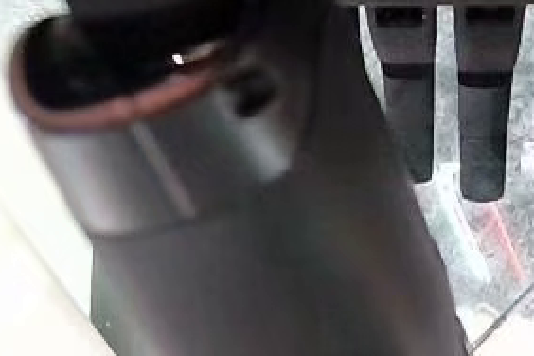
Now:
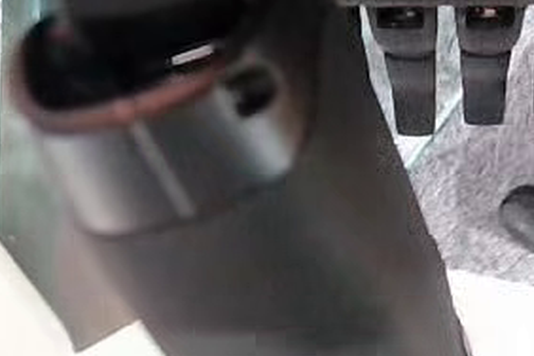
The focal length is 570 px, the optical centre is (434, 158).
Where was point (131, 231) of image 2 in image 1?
on the gripper
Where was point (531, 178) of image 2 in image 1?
out of view
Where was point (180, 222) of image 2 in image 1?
on the gripper
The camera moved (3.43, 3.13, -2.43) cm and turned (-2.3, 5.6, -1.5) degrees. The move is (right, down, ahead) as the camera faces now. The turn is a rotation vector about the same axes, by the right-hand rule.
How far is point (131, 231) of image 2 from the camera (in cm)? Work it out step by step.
Same point in image 1: it moves with the camera, so can't triangulate
Estimated depth ≈ 6.5 cm
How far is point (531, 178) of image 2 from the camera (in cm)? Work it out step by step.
Same point in image 1: out of view, so can't triangulate
Estimated depth ≈ 66.0 cm
